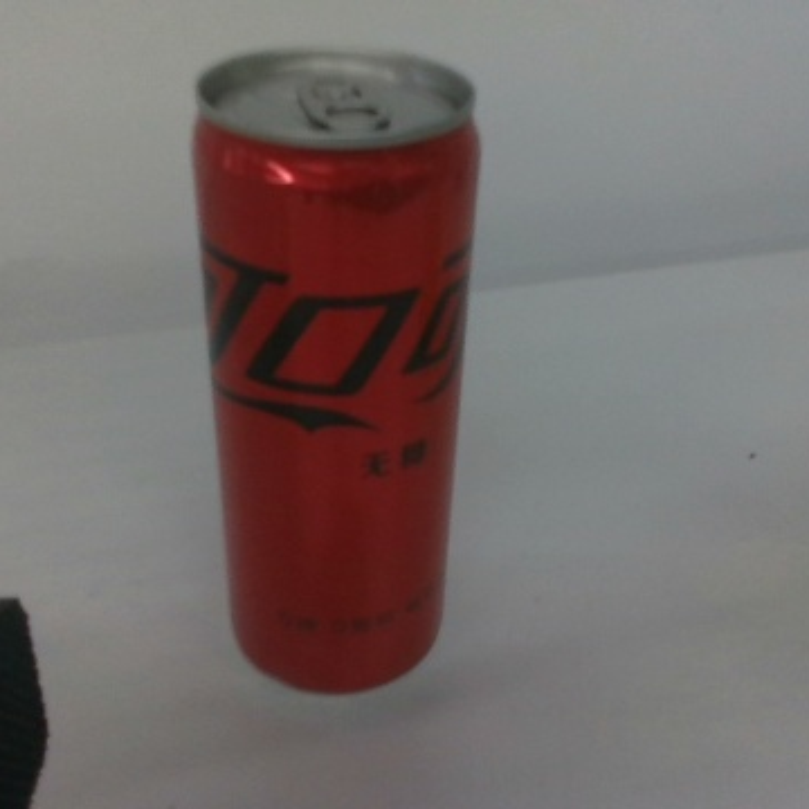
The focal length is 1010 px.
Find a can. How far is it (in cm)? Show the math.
Position in the image: (335, 369)
Opposite edges: (212, 371), (461, 371)
Size in the image = 461 − 212 = 249 px
Physical size ≈ 5.3 cm
Depth = focal length × physical size ÷ size in the image = 1010 × 5.3 ÷ 249 = 21.5 cm
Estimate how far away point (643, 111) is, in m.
0.48
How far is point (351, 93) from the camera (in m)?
0.20
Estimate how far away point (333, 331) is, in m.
0.20
